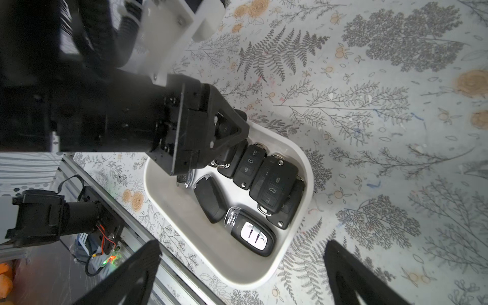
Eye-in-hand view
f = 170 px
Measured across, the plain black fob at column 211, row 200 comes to 0.04 metres.
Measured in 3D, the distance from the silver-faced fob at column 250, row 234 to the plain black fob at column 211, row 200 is 0.08 metres.
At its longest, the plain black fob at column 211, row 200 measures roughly 0.07 metres.
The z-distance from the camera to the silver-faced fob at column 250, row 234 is 0.24 metres.
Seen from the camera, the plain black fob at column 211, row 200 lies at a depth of 0.27 metres.
